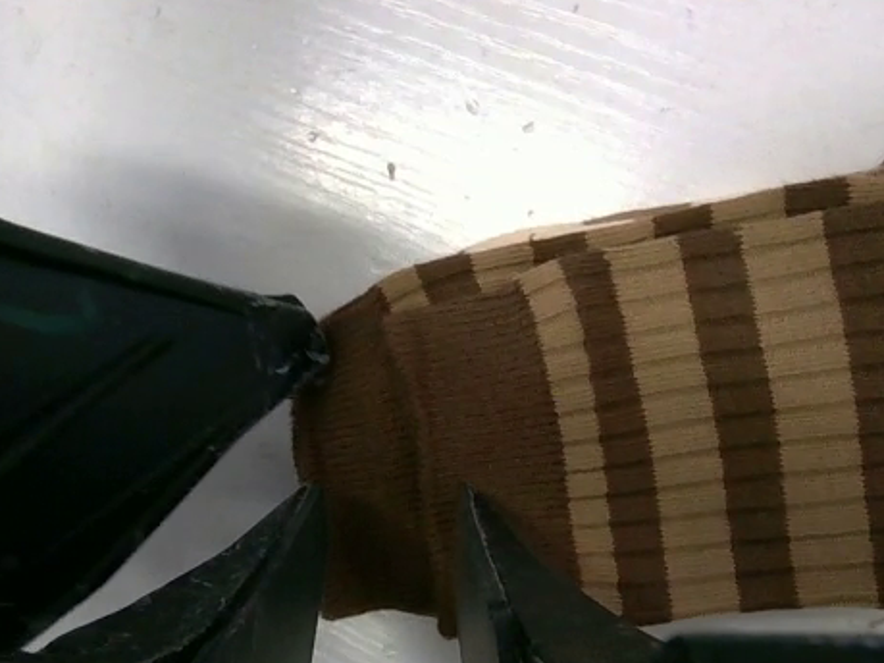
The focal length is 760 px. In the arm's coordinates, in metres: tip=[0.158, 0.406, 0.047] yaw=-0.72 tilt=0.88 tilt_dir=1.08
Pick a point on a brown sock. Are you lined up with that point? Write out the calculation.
Brown sock: pixel (353, 432)
Spot straight below the gripper: (410, 498)
Error right in the image ≈ -0.013 m
Error up in the image ≈ 0.014 m
Image right, in the arm's axes = (cos(yaw), sin(yaw)) = (cos(-0.72), sin(-0.72)) = (0.752, -0.659)
Image up, in the arm's axes = (-sin(yaw), cos(yaw)) = (0.659, 0.752)
Move = error right · image right + error up · image up = -0.013 · (0.752, -0.659) + 0.014 · (0.659, 0.752) = (-0.001, 0.019) m
Target = tip + move = (0.158, 0.406) + (-0.001, 0.019) = (0.157, 0.425) m
Distance to move = √((-0.001)² + 0.019²) = 0.019 m
Lined up (within 0.02 m)? 0.019 < 0.02, so yes
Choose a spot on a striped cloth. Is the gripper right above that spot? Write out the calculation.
Striped cloth: pixel (738, 403)
Spot straight below the gripper: (410, 498)
Error right in the image ≈ 0.066 m
Error up in the image ≈ 0.020 m
Image right, in the arm's axes = (cos(yaw), sin(yaw)) = (cos(-0.72), sin(-0.72)) = (0.752, -0.659)
Image up, in the arm's axes = (-sin(yaw), cos(yaw)) = (0.659, 0.752)
Move = error right · image right + error up · image up = 0.066 · (0.752, -0.659) + 0.020 · (0.659, 0.752) = (0.063, -0.028) m
Target = tip + move = (0.158, 0.406) + (0.063, -0.028) = (0.221, 0.378) m
Distance to move = √(0.063² + (-0.028)²) = 0.069 m
Lined up (within 0.02 m)? 0.069 ≥ 0.02, so no
